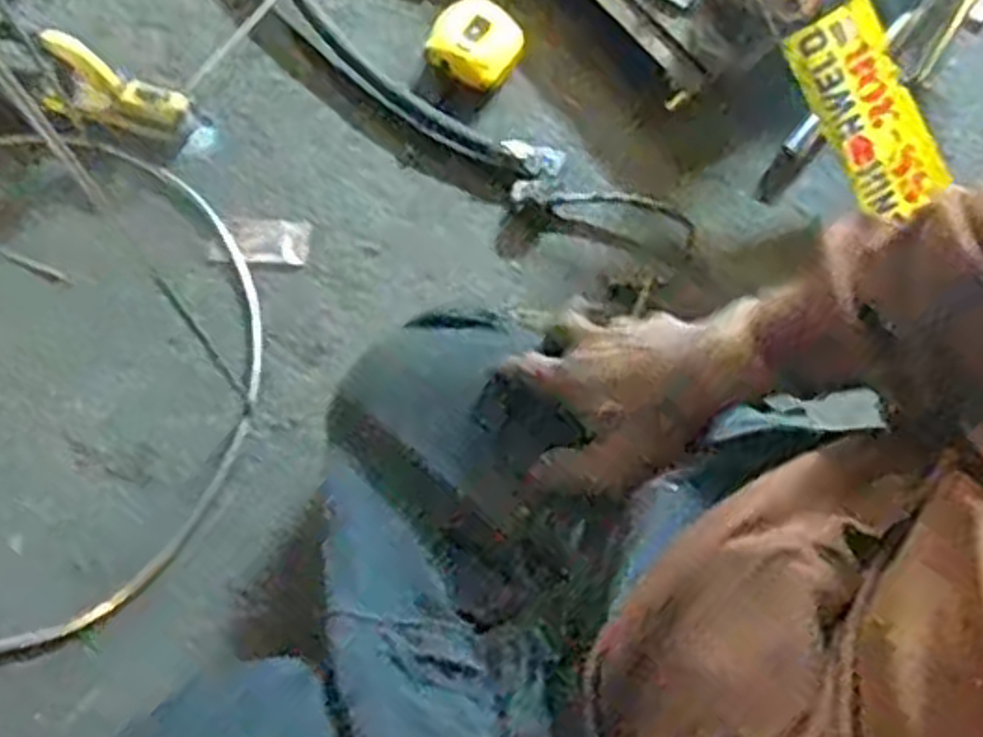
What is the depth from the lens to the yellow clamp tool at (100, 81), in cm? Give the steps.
Opposite edges: (36, 42), (192, 124)
Actual size parallel to the image plane ≈ 14.4 cm
Apparent size = sqrt((192 - 36)^2 + (124 - 42)^2) = 176 px
Focal length ≈ 1100 px
Depth = focal length * actual size / apparent size = 1100 * 14.4 / 176 = 90.0 cm
